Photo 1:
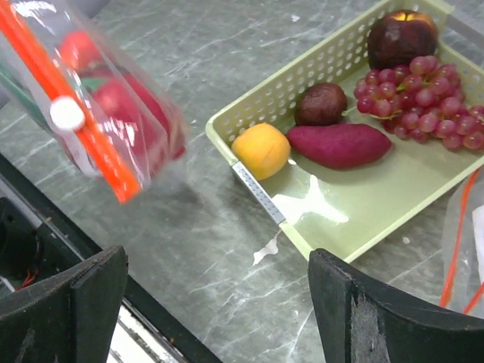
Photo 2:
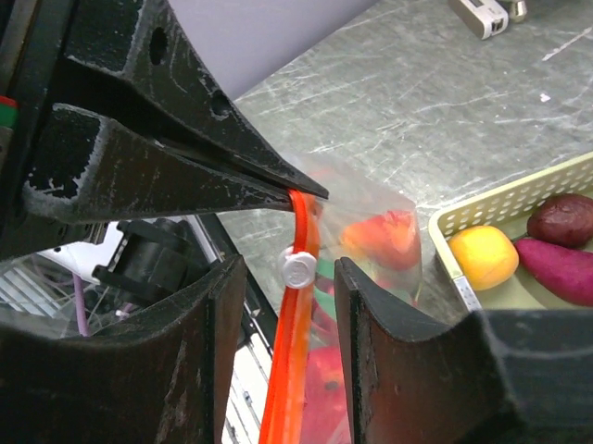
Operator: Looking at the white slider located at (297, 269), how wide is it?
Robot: 1.4 centimetres.
